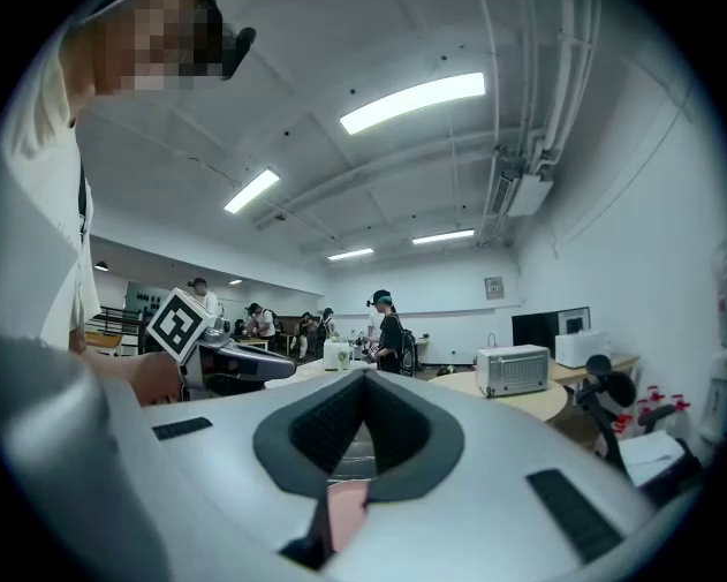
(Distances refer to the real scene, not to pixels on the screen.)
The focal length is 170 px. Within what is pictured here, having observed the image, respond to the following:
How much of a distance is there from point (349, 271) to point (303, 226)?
217.8 centimetres

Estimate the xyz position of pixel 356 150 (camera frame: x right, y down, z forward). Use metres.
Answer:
(-0.099, -2.018, 2.088)

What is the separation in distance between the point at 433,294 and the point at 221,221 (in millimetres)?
5336

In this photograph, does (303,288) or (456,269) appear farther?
(303,288)

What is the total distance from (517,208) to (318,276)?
5448 mm

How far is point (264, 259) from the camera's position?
13.048 feet

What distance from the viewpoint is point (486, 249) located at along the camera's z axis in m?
3.87

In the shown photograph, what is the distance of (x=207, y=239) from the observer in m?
2.74

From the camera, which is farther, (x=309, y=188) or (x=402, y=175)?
(x=309, y=188)

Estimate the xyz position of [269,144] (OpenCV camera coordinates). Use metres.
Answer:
(-1.361, -2.100, 1.864)

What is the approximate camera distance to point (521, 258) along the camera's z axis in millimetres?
3193

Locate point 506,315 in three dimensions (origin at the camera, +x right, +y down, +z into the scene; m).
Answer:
(3.461, 0.600, 3.512)

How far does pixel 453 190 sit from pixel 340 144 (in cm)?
207.1

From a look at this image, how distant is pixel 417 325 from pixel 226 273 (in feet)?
15.80

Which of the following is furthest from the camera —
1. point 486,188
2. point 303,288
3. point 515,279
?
point 303,288

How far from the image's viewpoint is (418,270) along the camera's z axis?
4648 millimetres

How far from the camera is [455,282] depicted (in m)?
4.17

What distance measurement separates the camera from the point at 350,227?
403.7cm

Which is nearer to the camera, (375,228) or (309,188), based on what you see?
(309,188)

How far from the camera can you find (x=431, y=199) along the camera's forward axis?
2977 mm

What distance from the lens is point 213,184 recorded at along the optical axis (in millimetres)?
2313

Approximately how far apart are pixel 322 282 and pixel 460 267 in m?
4.30

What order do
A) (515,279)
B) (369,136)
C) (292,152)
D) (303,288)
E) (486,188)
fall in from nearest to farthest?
(369,136) < (292,152) < (486,188) < (515,279) < (303,288)
